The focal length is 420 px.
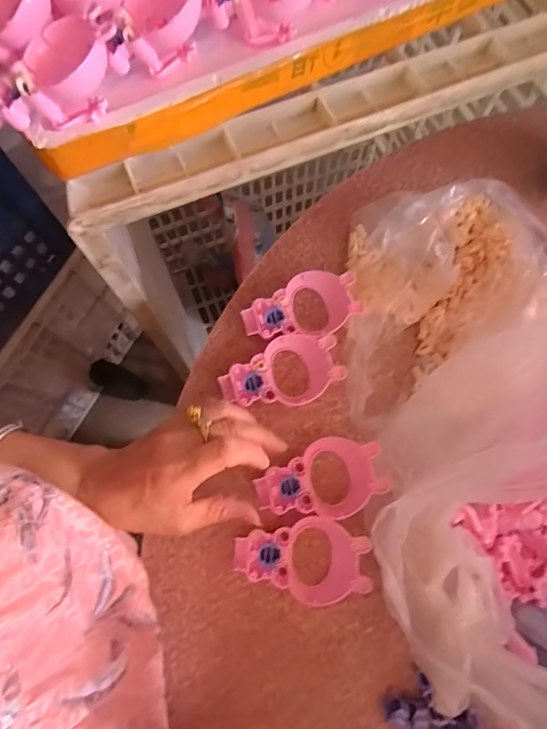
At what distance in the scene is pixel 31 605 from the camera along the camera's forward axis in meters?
0.214

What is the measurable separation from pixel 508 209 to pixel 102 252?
13.45 inches

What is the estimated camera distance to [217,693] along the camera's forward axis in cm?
31.5

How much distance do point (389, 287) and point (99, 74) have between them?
0.272 metres

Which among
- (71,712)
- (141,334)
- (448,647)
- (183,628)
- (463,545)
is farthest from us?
(141,334)

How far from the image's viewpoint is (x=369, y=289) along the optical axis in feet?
1.240

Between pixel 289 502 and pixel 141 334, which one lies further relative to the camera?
pixel 141 334

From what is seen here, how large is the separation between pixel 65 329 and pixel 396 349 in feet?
2.471

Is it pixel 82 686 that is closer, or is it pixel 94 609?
pixel 82 686

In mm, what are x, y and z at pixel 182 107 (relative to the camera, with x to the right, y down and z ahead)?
(-65, -184, 299)

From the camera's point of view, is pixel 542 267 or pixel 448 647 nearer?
pixel 448 647

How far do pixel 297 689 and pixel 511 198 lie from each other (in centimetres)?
42.6

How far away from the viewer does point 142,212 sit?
32.1 centimetres

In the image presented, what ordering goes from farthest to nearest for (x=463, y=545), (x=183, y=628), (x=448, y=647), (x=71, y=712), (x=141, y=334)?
(x=141, y=334)
(x=183, y=628)
(x=463, y=545)
(x=448, y=647)
(x=71, y=712)

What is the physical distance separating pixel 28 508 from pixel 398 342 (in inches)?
12.18

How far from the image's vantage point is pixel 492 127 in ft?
1.434

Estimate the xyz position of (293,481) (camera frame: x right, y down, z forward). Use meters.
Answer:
(0.016, 0.096, 0.343)

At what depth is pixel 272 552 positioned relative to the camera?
0.328 metres

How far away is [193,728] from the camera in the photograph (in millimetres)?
310

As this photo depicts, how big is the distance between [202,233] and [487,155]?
30.35 inches

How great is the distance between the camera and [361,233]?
39.7 centimetres

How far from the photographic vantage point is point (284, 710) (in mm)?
315

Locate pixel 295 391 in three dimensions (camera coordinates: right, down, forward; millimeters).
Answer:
(19, 24, 368)
